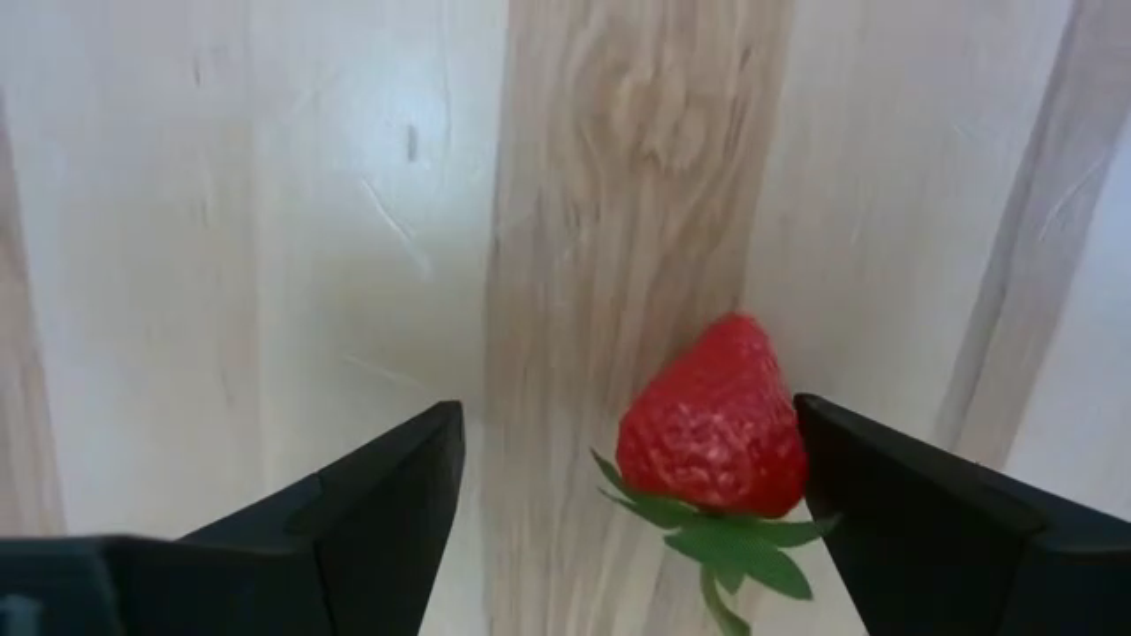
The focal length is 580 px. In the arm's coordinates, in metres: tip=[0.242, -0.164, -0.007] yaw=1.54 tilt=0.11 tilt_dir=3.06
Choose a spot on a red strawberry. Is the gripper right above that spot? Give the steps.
Red strawberry: at (711, 424)
Spot straight below the gripper: (624, 424)
Gap right in the image ≈ 0.012 m
Gap up in the image ≈ 0.008 m
Image right, in the arm's axes = (cos(yaw), sin(yaw)) = (cos(1.54), sin(1.54)) = (0.031, 1.000)
Image up, in the arm's axes = (-sin(yaw), cos(yaw)) = (-1.000, 0.031)
Move = gap right × image right + gap up × image up = 0.012 × (0.031, 1.000) + 0.008 × (-1.000, 0.031) = (-0.008, 0.012) m
Target = tip + move = (0.242, -0.164) + (-0.008, 0.012) = (0.234, -0.152) m
Length of the move = √((-0.008)² + 0.012²) = 0.014 m
Lined up (within 0.02 m)? 0.014 < 0.02, so yes
